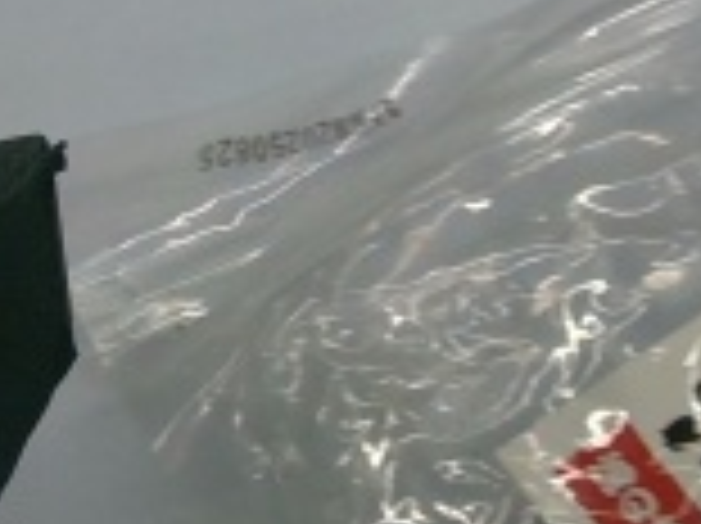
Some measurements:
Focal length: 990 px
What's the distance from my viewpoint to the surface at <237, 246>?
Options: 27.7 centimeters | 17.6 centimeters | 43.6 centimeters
17.6 centimeters
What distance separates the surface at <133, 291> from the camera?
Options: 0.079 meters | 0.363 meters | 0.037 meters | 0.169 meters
0.169 meters
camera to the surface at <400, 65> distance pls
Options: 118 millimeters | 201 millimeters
201 millimeters
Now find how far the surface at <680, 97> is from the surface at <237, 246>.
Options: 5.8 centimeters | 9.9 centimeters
9.9 centimeters
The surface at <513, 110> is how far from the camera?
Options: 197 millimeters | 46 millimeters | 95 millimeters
197 millimeters
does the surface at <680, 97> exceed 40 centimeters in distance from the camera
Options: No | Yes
No
